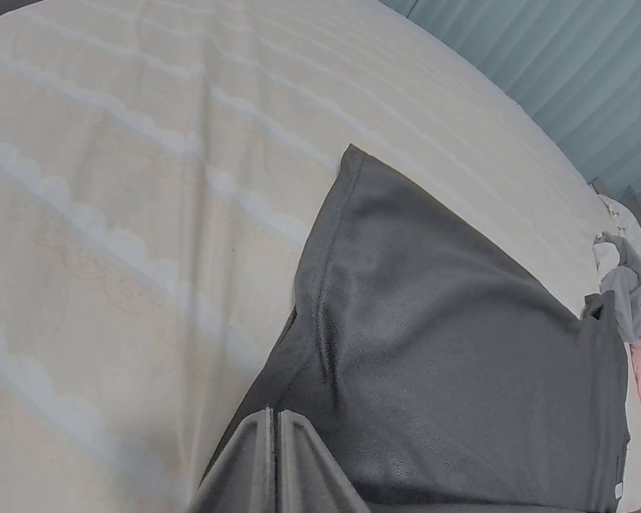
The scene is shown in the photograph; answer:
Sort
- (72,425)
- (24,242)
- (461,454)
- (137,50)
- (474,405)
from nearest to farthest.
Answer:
(72,425) → (24,242) → (461,454) → (474,405) → (137,50)

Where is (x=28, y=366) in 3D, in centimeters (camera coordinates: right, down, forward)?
(-12.1, 4.6, 7.7)

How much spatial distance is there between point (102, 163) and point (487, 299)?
0.291 meters

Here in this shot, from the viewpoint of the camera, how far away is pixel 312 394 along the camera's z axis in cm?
12.5

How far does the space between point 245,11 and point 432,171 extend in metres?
0.358

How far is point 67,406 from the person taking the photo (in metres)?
0.079

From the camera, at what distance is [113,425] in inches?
3.35

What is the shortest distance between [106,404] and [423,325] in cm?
17.6

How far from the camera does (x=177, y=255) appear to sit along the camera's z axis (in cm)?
13.3

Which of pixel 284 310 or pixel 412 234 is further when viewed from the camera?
pixel 412 234

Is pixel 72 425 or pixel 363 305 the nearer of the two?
pixel 72 425

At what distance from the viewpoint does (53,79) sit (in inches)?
5.84

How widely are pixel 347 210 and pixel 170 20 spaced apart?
327 millimetres

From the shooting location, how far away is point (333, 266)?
169 millimetres

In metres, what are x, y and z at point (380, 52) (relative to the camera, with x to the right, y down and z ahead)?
(0.118, -0.364, 0.454)

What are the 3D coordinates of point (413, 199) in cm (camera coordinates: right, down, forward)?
(7.6, -4.7, 23.0)

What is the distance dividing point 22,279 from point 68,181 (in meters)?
0.063

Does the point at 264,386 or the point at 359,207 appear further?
the point at 359,207

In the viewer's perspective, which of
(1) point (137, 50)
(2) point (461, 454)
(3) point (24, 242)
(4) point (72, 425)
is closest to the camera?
(4) point (72, 425)

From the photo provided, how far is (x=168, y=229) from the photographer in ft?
0.452

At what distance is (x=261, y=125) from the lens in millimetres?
210

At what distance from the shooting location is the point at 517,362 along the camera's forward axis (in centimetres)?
20.5

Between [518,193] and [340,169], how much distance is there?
1.127 feet
